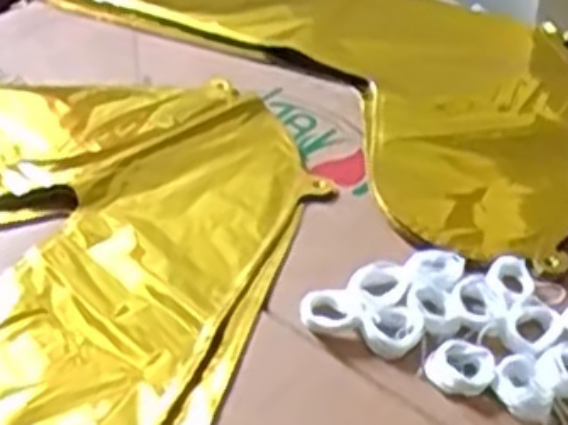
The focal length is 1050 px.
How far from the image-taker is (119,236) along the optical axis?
53.0 cm

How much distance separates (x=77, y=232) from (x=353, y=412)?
0.17 meters

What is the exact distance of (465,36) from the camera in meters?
0.71

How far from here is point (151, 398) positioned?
1.466ft

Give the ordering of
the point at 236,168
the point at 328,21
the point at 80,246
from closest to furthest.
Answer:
the point at 80,246, the point at 236,168, the point at 328,21

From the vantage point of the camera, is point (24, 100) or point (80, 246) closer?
point (80, 246)

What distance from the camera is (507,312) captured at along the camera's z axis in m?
0.50

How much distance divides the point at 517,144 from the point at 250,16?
0.22 meters

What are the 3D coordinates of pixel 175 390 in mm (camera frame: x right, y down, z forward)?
(-46, 76, 456)

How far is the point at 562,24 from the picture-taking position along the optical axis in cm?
73.6

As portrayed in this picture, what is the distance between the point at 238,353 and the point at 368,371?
0.06 metres

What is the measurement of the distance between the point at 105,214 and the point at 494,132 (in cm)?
23.2

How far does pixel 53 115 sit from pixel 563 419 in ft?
1.08

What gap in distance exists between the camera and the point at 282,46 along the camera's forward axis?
2.264 ft

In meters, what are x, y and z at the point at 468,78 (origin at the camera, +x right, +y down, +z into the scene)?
(0.117, -0.085, 0.656)

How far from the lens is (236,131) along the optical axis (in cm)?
60.5

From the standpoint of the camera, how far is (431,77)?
2.159 ft

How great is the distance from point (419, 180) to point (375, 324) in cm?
12.4

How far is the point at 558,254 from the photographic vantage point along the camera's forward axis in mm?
541

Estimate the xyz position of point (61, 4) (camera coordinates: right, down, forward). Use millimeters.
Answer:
(-153, -145, 742)

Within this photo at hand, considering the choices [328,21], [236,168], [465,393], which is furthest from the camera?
[328,21]

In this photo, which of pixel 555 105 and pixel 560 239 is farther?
pixel 555 105
